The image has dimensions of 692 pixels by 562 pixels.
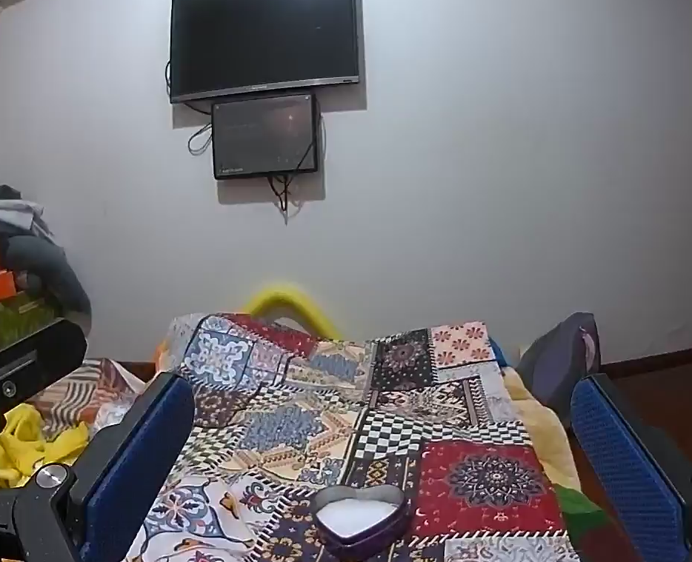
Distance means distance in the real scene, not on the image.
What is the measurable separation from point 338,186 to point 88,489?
5.412 ft

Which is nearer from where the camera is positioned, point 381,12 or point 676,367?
point 381,12

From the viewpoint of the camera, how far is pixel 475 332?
1033mm

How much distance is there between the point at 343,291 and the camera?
69.29 inches

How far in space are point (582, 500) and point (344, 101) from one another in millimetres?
1511

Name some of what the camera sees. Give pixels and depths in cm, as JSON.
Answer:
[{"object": "open heart tin", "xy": [362, 517], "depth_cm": 43.1}]

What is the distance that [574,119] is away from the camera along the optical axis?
1.551 m

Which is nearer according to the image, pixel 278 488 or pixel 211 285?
pixel 278 488

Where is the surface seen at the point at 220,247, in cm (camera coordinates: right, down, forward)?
(-49.4, -12.6, 175.0)

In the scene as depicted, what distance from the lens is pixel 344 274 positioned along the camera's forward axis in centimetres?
174.4

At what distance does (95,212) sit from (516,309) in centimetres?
180.5

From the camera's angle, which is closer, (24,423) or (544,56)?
(24,423)

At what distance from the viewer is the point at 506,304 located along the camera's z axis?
1737 millimetres

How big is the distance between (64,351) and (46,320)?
1.925 m

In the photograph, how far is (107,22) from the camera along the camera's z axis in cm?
156.1

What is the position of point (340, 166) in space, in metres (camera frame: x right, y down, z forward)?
(-0.023, -0.422, 1.653)

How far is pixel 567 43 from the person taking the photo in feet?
4.858

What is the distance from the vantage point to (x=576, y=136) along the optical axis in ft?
5.142
